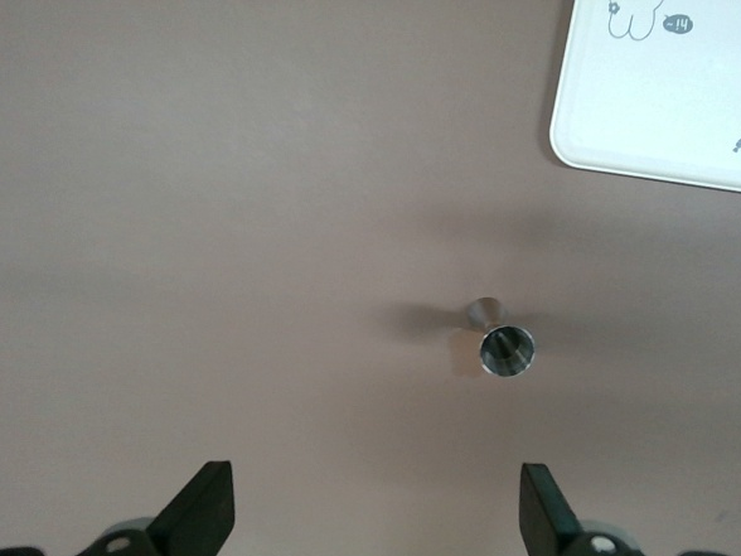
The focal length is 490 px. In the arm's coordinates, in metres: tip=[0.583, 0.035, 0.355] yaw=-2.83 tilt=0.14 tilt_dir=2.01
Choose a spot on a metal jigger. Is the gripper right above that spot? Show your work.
Metal jigger: at (517, 347)
Spot straight below the gripper: (390, 288)
Error right in the picture ≈ 0.111 m
Error up in the picture ≈ -0.036 m
Picture right, in the arm's axes = (cos(yaw), sin(yaw)) = (cos(-2.83), sin(-2.83)) = (-0.952, -0.307)
Picture up, in the arm's axes = (-sin(yaw), cos(yaw)) = (0.307, -0.952)
Move = error right × picture right + error up × picture up = 0.111 × (-0.952, -0.307) + (-0.036) × (0.307, -0.952) = (-0.117, 0.000) m
Goal = tip + move = (0.583, 0.035) + (-0.117, 0.000) = (0.466, 0.035) m
Length of the move = √((-0.117)² + 0.000²) = 0.117 m
Lined up (within 0.02 m)? 0.117 ≥ 0.02, so no
